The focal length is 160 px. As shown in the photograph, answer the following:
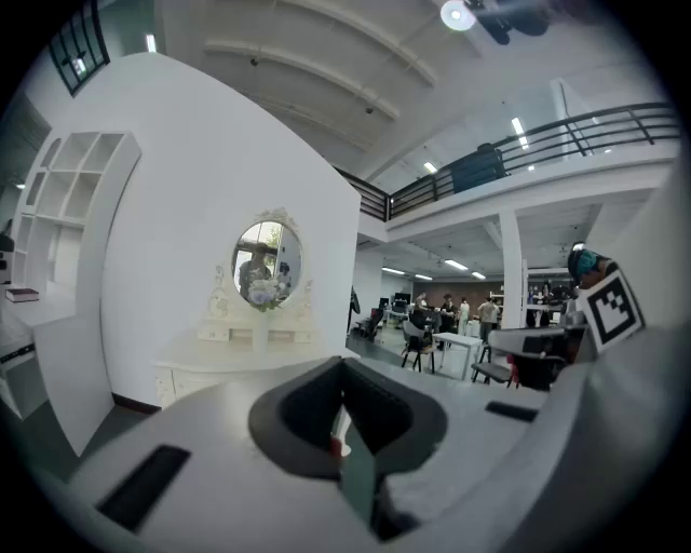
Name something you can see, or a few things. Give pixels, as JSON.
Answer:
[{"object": "dressing table", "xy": [206, 373]}]

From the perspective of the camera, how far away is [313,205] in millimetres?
1142

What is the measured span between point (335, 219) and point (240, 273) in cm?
79.1

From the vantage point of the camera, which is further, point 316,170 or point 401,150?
point 401,150

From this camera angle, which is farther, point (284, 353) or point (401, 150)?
point (401, 150)

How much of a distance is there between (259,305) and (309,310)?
47.6 cm

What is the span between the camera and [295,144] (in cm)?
106.5

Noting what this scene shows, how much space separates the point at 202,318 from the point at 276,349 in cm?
46.7

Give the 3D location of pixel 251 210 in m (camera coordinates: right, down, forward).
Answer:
(-0.586, -0.414, 0.898)

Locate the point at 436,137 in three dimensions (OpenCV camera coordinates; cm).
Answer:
(275.6, -415.7, 362.0)

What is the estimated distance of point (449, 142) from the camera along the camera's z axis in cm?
360.3

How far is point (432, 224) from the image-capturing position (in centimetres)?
256.6

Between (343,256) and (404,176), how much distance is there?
600.8 centimetres

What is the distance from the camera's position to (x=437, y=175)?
259.2cm

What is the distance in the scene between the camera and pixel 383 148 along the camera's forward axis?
3860 millimetres

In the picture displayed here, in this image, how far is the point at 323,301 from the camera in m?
1.170

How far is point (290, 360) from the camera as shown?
0.714 meters

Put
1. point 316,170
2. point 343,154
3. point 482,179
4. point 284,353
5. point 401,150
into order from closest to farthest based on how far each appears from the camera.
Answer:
1. point 284,353
2. point 316,170
3. point 482,179
4. point 401,150
5. point 343,154
